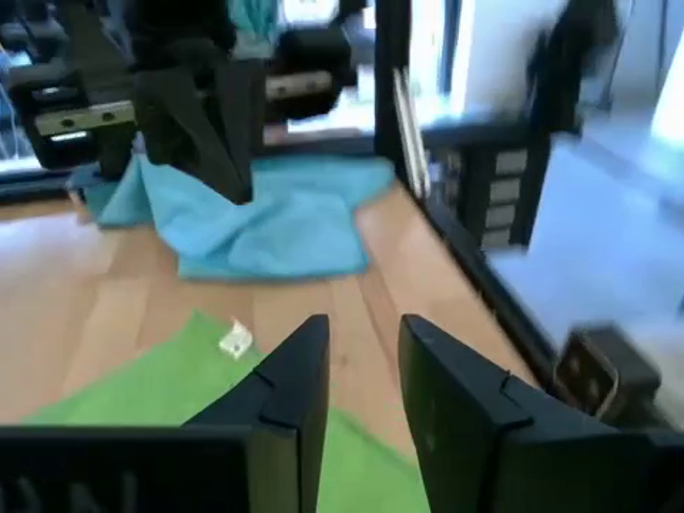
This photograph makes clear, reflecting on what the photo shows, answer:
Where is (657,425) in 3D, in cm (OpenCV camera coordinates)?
(16.2, 8.7, 24.2)

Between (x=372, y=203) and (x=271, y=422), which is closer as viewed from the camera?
(x=271, y=422)

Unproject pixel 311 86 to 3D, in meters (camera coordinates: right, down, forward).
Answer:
(-0.020, -0.109, 0.296)

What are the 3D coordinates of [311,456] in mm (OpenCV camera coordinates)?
(-5, 32, 74)

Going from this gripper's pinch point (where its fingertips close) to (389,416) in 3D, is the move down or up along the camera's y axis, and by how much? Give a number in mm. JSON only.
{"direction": "down", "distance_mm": 84}

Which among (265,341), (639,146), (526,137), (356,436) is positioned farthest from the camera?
(639,146)

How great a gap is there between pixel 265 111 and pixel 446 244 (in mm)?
251

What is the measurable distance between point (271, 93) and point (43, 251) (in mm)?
365

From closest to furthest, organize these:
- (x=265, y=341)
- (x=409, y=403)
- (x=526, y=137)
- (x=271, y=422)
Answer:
(x=271, y=422)
(x=409, y=403)
(x=265, y=341)
(x=526, y=137)

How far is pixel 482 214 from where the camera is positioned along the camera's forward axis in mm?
695

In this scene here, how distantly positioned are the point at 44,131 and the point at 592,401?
33.6 centimetres

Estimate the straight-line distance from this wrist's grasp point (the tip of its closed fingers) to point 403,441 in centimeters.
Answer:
20.2

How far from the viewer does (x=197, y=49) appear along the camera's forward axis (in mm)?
258

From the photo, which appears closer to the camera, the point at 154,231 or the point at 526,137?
the point at 154,231

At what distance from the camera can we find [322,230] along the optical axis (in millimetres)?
482

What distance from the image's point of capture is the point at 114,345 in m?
0.364

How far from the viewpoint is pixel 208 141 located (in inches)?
9.58

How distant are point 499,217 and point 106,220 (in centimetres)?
54.0

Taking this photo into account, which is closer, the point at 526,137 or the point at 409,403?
the point at 409,403

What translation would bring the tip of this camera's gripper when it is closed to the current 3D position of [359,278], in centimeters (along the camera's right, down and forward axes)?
(1.1, 0.0, 31.7)

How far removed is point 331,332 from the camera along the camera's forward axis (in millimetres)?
369

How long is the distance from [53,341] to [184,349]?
0.118m

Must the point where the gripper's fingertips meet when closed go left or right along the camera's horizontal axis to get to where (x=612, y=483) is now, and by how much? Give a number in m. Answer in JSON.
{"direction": "right", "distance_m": 0.018}

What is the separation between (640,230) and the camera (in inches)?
68.01

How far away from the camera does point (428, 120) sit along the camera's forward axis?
2.146ft

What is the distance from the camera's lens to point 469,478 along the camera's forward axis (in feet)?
0.220

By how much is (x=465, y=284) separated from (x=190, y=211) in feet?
1.012
